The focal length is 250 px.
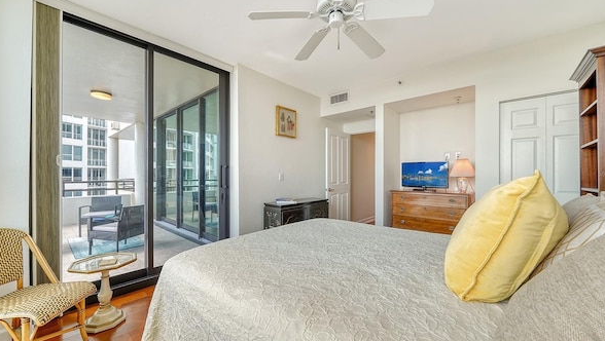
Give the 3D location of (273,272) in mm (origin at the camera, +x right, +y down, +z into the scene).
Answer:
(-127, 441, 1069)

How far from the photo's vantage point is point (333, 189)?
14.8 feet

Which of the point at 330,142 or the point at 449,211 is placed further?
the point at 330,142

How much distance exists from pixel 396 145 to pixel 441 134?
0.69 metres

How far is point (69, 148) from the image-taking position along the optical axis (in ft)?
8.51

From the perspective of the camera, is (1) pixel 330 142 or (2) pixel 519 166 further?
(1) pixel 330 142

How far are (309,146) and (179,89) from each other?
83.0 inches

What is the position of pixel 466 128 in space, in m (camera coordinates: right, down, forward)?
(2.46, -0.62, 3.74)

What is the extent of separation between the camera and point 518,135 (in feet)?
9.53

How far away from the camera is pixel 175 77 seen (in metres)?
3.13

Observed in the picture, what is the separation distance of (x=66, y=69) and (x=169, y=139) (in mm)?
1386

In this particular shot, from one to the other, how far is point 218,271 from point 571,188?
3570 millimetres

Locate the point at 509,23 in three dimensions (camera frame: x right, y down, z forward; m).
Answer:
(1.97, -1.40, 2.38)

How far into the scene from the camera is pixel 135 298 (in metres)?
2.27

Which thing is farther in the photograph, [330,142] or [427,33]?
[330,142]

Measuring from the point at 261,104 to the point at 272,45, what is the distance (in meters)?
0.92

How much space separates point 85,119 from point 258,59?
2.46 m

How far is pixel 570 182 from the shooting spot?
8.66ft

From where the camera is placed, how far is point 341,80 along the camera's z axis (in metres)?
3.82

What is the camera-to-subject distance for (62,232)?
203 centimetres

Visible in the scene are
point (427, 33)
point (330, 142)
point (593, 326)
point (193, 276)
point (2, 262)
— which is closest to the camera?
point (593, 326)

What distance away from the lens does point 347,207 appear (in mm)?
4860

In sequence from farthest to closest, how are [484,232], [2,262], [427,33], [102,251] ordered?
[102,251] → [427,33] → [2,262] → [484,232]
